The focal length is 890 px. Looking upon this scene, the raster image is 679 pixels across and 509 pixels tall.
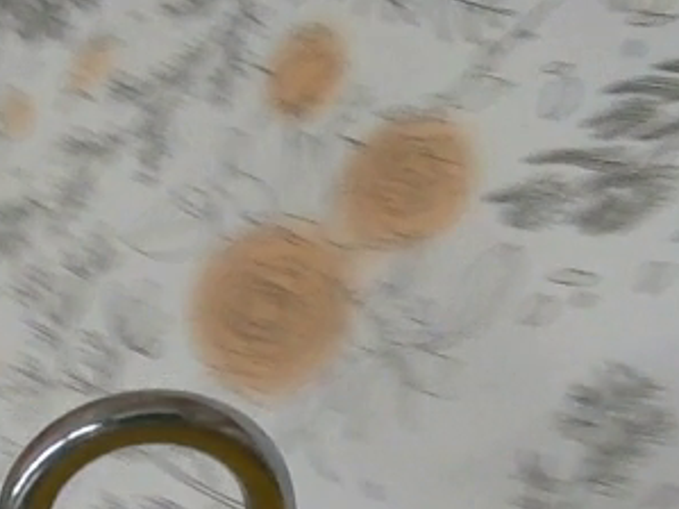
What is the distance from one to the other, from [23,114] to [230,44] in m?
0.068

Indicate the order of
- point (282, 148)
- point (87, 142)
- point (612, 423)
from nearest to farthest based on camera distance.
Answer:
point (612, 423) → point (282, 148) → point (87, 142)

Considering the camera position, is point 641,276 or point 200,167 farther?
point 200,167

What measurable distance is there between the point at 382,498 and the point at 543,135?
0.078 m

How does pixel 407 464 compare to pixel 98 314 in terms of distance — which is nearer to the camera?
pixel 407 464

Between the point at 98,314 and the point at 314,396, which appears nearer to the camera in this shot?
the point at 314,396

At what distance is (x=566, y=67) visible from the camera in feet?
0.597

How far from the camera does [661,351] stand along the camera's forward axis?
0.529 ft

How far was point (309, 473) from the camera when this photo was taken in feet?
0.602

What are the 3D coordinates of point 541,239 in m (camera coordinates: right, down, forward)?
(0.038, -0.002, 0.175)

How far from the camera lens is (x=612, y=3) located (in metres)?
0.181

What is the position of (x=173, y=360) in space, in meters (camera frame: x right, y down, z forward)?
(-0.039, 0.025, 0.205)

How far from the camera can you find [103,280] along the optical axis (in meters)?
0.220

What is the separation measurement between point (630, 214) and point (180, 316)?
0.331 feet

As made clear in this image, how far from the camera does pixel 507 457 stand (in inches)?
6.59

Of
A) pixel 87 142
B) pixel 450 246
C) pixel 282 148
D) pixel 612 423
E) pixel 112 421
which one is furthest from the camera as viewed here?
pixel 87 142

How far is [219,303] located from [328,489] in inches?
1.99

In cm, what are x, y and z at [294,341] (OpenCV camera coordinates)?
(-1.0, 1.9, 19.3)

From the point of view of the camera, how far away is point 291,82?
0.210 metres

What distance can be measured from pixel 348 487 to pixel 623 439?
0.178 feet

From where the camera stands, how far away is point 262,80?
0.700 ft

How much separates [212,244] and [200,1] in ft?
0.211

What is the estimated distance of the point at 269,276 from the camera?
199mm
